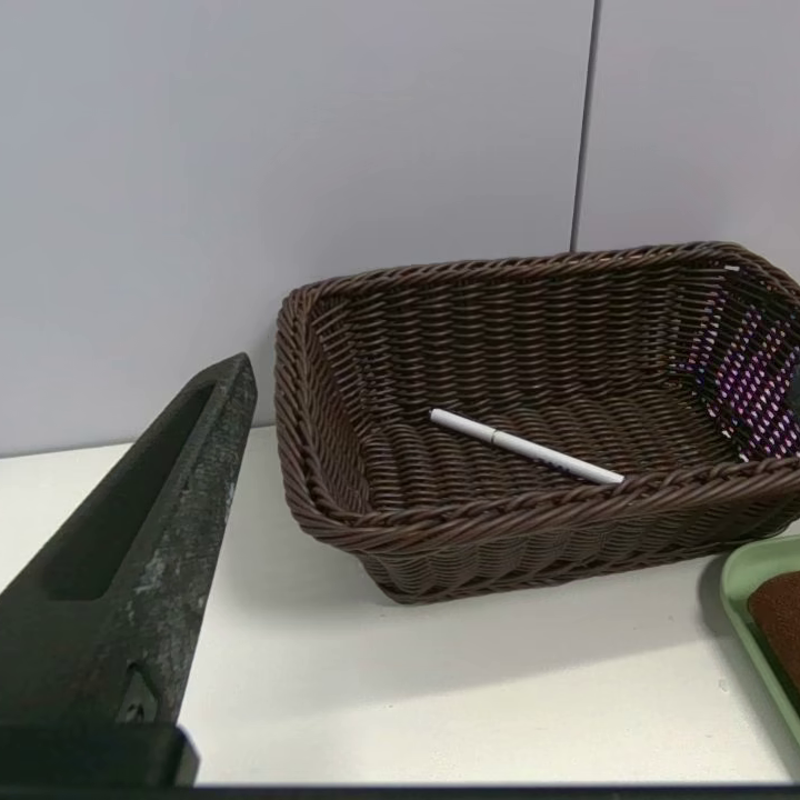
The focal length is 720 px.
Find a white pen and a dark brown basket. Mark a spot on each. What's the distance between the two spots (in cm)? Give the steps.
White pen: pixel (451, 420), depth ≈ 45.8 cm
Dark brown basket: pixel (620, 353), depth ≈ 48.2 cm
Offset across the image ≈ 12.1 cm
Depth offset = 48.2 − 45.8 = 2.4 cm
Straight-line distance = √(offset across the image² + depth offset²) = √(12.1² + 2.4²) = 12.3 cm
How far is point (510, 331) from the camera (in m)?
0.455
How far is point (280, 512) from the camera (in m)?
0.425
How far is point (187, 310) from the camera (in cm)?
42.5
